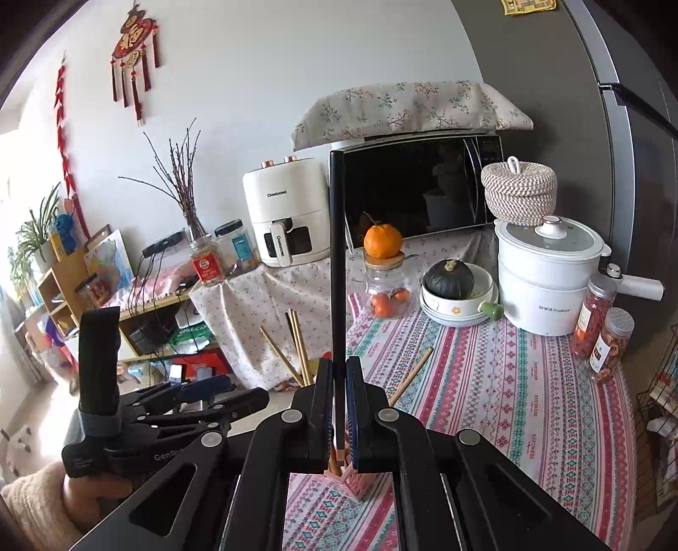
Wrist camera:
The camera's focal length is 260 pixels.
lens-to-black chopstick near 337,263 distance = 9.9 cm
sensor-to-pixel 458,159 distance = 51.9 cm
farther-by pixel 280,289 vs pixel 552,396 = 45.4 cm
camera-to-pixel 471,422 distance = 30.9 cm
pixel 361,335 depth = 53.7 cm
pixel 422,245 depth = 66.7 cm
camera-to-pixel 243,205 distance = 86.5 cm
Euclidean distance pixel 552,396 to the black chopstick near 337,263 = 40.9 cm
